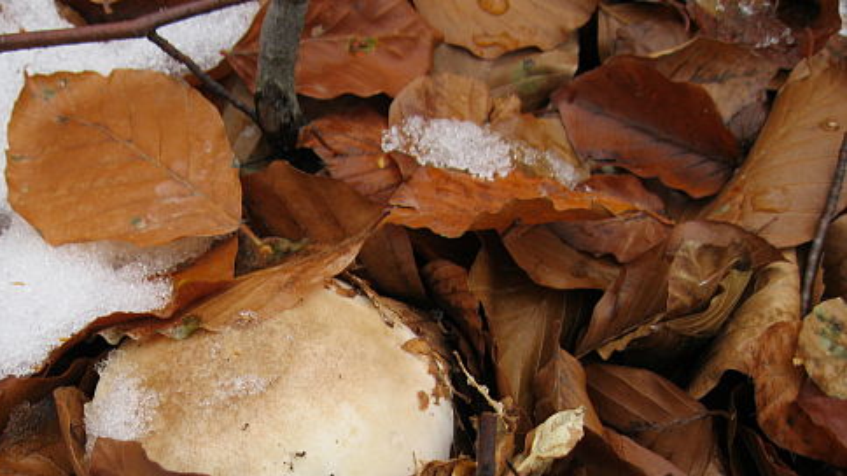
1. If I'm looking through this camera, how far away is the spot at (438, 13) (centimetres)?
Approx. 43.1 cm.
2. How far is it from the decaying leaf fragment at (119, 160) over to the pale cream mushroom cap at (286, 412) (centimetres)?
Approx. 8.9 cm.
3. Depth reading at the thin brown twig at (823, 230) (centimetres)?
Approx. 39.7 cm.
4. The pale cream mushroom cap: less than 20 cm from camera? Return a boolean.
False
